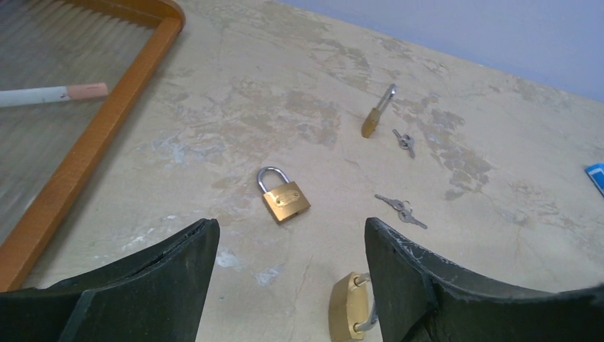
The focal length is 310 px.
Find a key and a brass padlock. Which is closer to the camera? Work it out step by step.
Key: pixel (397, 204), depth: about 33.9 cm
Brass padlock: pixel (285, 202), depth: about 29.1 cm
Depths: 29.1 < 33.9
Answer: brass padlock
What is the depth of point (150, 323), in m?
0.083
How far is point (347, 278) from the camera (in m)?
0.242
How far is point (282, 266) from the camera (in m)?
0.267
